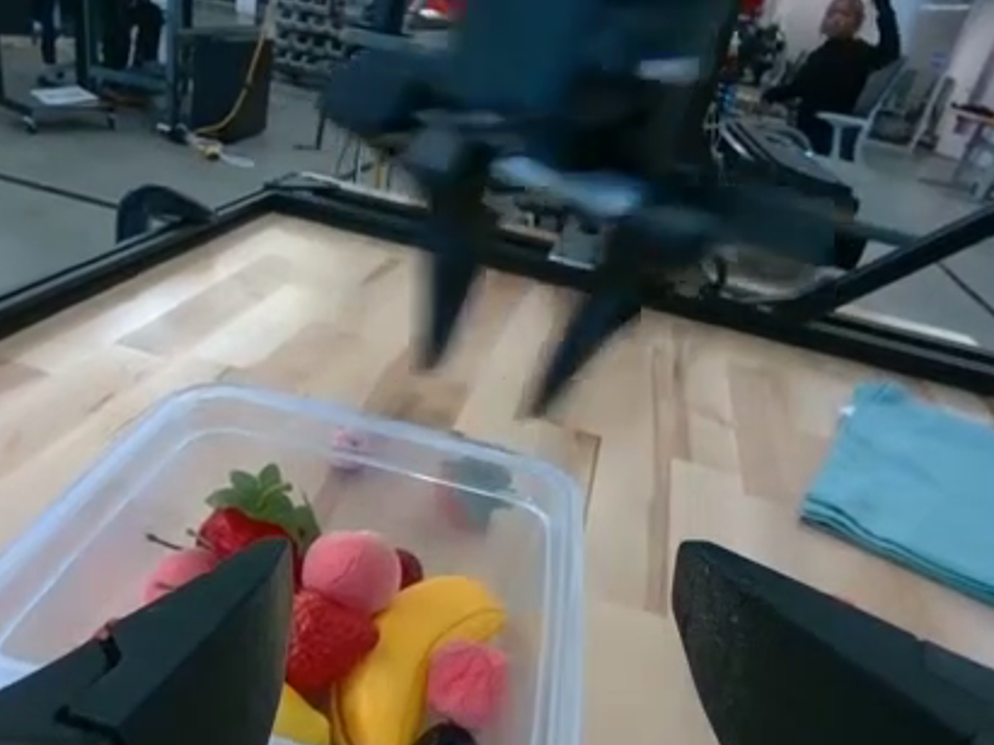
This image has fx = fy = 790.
The axial distance from the jaws to the strawberry at pixel x=330, y=630 is 14.8 cm.
In the left-right direction, the strawberry at pixel x=330, y=630 is displaced from the claw by 4.2 cm left.
The Euclidean distance from the gripper fingertips to the banana at pixel x=443, y=610 is 20.5 cm.
